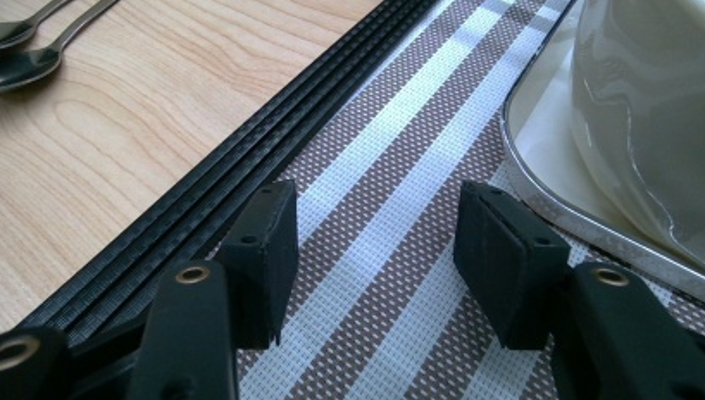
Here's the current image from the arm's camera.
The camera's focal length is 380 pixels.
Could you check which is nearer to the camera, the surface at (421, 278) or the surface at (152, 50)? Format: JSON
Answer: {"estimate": "surface at (421, 278)"}
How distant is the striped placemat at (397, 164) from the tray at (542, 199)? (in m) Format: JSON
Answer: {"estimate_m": 0.045}
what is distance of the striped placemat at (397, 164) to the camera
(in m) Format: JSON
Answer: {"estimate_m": 0.125}
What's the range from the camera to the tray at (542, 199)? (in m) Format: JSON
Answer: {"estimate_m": 0.106}
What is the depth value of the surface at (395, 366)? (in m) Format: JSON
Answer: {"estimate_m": 0.094}
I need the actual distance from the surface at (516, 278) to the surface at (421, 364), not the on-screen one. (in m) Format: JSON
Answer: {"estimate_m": 0.039}
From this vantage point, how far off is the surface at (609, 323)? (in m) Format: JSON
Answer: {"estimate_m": 0.054}
